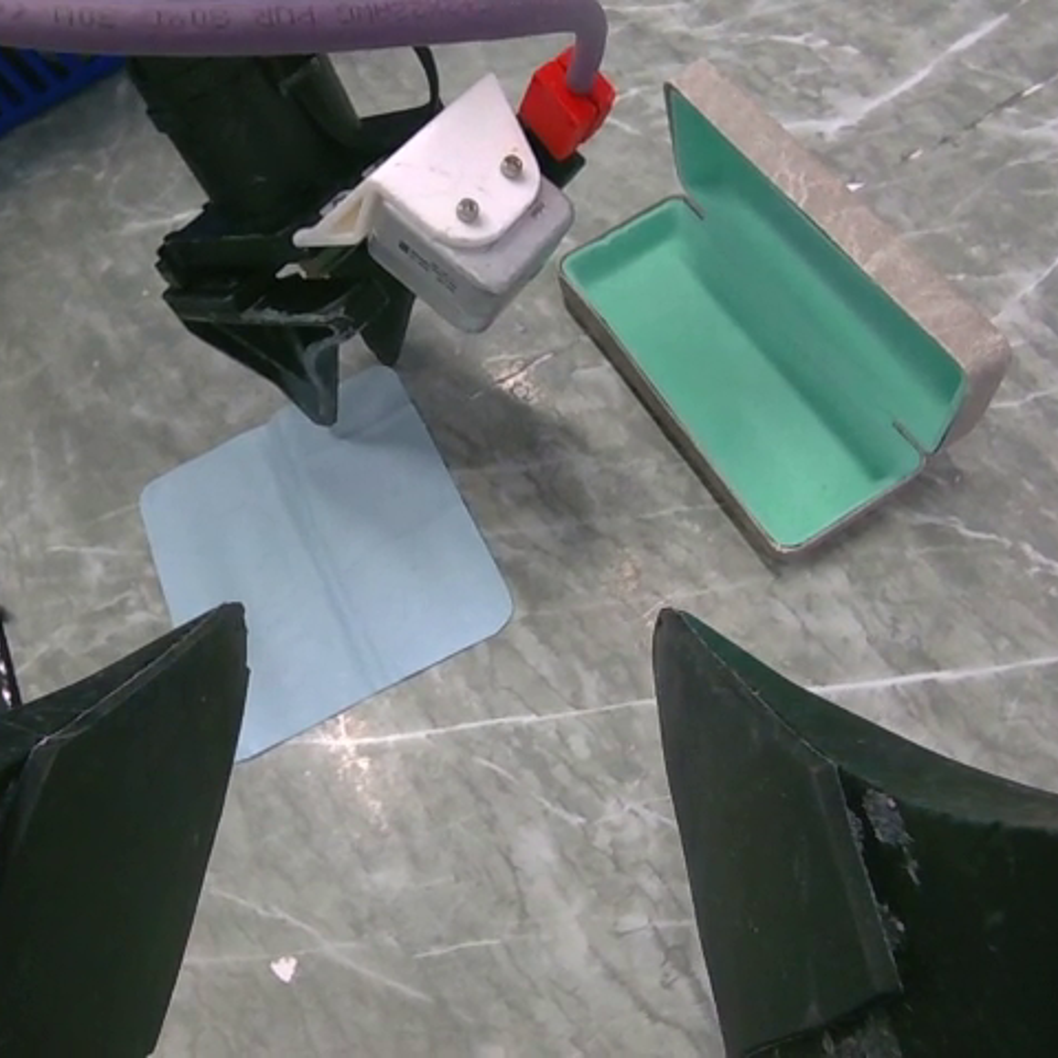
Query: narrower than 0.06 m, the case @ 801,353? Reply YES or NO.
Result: NO
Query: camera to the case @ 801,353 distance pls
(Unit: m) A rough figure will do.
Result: Roughly 0.34 m.
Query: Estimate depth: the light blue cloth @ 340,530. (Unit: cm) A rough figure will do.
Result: That's 37 cm.
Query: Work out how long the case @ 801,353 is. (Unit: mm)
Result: I'd put the case @ 801,353 at 159 mm.
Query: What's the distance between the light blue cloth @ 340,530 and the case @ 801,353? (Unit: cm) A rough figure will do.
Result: I'd say 20 cm.
